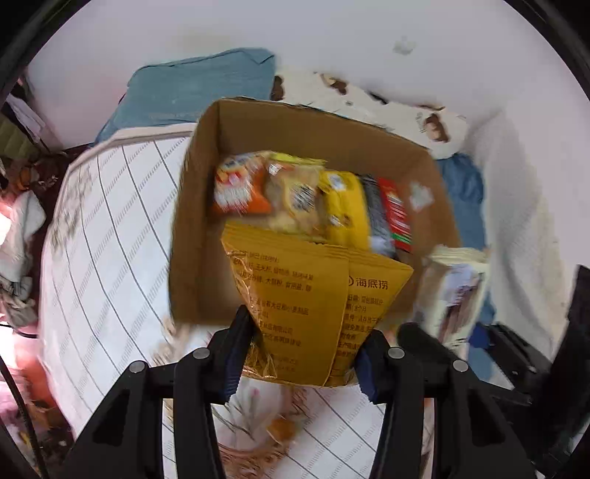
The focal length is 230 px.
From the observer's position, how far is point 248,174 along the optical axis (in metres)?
0.25

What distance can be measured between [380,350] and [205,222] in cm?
24.0

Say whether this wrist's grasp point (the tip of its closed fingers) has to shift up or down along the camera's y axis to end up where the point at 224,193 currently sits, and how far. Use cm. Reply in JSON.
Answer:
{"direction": "up", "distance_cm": 10.0}

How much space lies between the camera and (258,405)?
252 millimetres

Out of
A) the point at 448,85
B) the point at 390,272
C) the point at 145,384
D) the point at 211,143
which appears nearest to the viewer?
the point at 145,384

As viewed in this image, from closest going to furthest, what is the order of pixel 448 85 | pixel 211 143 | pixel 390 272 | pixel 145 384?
pixel 145 384 → pixel 390 272 → pixel 211 143 → pixel 448 85

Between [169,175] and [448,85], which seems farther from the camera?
[448,85]

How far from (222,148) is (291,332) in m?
0.29

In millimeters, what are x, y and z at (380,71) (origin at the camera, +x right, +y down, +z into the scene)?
(381, -806, 734)

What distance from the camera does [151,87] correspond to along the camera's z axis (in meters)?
0.63

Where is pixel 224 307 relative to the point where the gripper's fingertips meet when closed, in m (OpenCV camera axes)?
(-0.083, 0.032, 0.118)

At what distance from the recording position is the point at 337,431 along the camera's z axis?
0.27 m

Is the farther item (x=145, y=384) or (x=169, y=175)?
(x=169, y=175)

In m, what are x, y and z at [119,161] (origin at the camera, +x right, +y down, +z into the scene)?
(-0.288, -0.145, 0.267)

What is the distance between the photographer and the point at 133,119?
24.77 inches

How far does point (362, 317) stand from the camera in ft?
0.27

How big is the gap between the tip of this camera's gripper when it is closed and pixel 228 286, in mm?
148

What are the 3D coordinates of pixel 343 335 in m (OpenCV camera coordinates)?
(0.019, 0.034, 0.084)

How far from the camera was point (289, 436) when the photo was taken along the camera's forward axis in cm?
24.9

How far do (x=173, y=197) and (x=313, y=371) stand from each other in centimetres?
28.1

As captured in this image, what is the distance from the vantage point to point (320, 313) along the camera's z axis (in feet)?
0.27

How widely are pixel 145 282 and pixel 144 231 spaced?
0.221 ft

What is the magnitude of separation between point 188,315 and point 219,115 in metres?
0.23

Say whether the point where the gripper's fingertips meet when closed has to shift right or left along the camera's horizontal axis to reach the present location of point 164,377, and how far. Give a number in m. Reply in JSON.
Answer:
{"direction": "left", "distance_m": 0.047}

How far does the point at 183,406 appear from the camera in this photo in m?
0.05

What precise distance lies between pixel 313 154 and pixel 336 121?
0.233ft
